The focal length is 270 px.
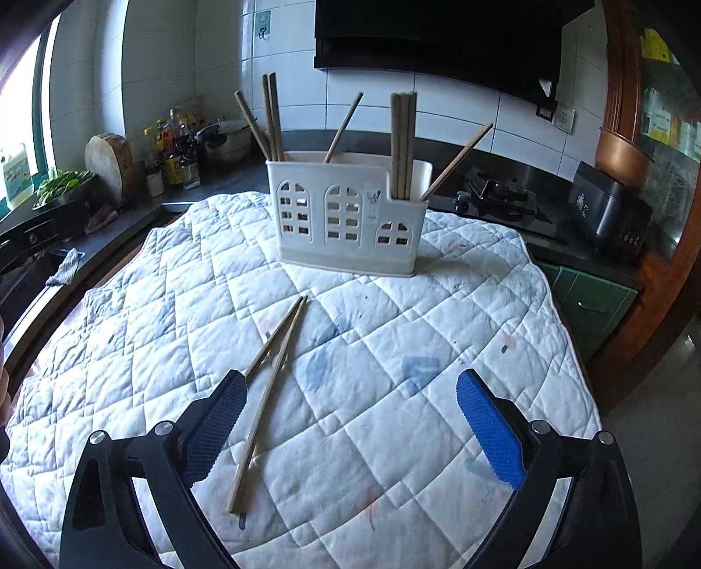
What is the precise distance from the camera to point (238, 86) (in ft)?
2.727

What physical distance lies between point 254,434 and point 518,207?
861 millimetres

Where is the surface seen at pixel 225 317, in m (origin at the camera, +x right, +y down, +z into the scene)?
(-0.143, 0.023, 0.288)

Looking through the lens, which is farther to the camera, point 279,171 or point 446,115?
point 446,115

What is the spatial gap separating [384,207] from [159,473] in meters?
0.305

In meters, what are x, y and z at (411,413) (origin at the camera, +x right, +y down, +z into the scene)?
(0.053, 0.099, 0.213)

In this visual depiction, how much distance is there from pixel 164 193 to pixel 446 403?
1008mm

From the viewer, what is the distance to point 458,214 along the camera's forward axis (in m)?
0.605

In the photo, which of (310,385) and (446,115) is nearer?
(310,385)

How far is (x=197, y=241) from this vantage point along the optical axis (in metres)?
0.427

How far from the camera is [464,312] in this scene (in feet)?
1.012

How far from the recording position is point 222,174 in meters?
0.842

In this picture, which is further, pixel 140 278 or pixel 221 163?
pixel 221 163

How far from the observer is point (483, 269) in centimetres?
38.2

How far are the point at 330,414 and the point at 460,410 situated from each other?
11.6 cm

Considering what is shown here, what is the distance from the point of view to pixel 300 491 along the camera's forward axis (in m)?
0.159

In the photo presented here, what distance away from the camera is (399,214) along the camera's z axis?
302 millimetres

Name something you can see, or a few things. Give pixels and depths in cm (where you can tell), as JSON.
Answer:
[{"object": "white plastic utensil holder", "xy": [351, 219], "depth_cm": 31.5}, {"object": "black cooker", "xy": [609, 210]}, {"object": "quilted cloth", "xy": [394, 350], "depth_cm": 26.6}]
